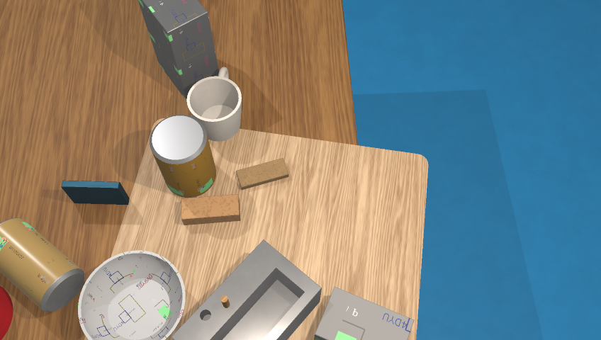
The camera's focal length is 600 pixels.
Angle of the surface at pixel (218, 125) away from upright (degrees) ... 5
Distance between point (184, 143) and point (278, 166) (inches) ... 6.1
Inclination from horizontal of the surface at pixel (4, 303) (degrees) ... 90
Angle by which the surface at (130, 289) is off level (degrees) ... 0
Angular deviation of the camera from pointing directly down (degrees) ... 27
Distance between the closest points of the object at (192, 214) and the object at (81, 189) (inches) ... 3.1
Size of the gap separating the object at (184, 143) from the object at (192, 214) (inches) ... 0.3
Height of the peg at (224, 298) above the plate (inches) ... 1.0
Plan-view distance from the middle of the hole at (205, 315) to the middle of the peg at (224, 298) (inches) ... 1.1
